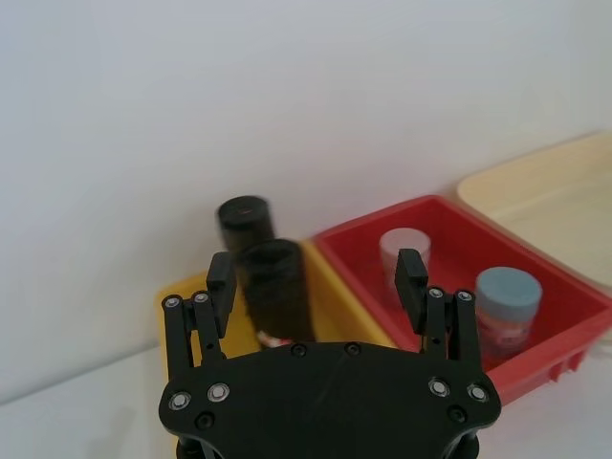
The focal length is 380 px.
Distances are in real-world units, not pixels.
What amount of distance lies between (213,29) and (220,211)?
0.158 metres

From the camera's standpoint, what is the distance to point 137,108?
329 millimetres

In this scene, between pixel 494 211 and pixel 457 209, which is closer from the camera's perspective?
pixel 457 209

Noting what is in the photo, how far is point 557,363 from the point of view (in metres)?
0.284

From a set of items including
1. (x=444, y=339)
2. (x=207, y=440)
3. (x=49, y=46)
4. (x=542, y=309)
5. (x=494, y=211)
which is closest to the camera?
(x=207, y=440)

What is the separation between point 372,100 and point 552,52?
10.13 inches

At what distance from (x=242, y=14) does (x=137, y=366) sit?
37.2 cm

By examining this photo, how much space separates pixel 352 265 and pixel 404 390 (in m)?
0.373

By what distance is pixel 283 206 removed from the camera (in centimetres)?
42.6

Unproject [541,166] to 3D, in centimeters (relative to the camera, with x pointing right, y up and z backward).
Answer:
(33.5, 8.1, -53.5)

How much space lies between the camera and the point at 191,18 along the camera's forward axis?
1.029 ft

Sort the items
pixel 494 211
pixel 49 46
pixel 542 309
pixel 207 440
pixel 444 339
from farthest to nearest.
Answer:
pixel 494 211
pixel 542 309
pixel 49 46
pixel 444 339
pixel 207 440

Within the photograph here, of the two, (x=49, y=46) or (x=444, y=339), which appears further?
(x=49, y=46)

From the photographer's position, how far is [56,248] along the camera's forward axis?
341mm

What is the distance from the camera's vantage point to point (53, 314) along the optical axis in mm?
369

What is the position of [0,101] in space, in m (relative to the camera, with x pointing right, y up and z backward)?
(-0.237, 0.094, -0.288)

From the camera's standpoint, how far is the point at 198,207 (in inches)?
15.17

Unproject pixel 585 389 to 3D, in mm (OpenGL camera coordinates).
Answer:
(242, -144, -324)

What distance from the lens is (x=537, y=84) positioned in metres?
0.487

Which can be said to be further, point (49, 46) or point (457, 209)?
point (457, 209)

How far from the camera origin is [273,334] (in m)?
0.282

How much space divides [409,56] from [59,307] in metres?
0.443

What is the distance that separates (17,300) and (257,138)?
0.894ft
